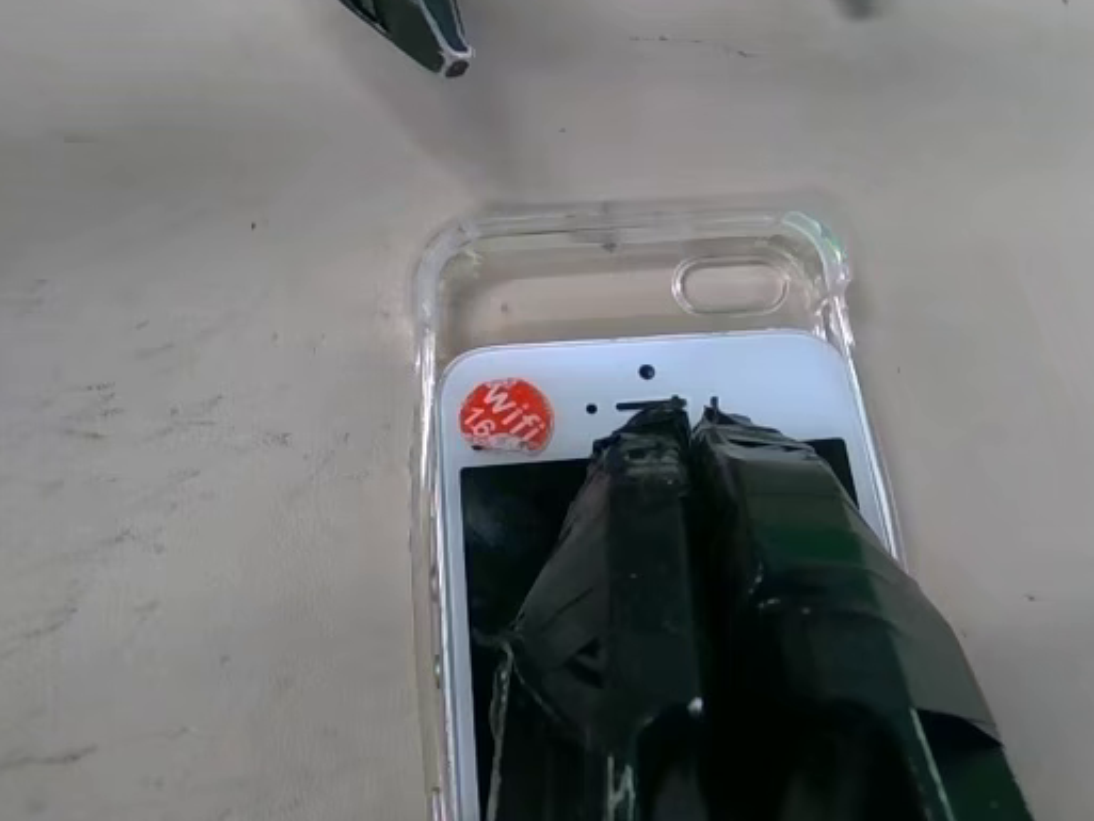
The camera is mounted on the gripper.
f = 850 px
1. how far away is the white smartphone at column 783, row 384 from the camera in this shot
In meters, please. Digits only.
0.109
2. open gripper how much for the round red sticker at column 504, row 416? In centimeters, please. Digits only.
1.1
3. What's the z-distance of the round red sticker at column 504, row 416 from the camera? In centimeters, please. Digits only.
10.3
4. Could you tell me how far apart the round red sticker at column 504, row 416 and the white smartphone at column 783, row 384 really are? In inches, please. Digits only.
1.4
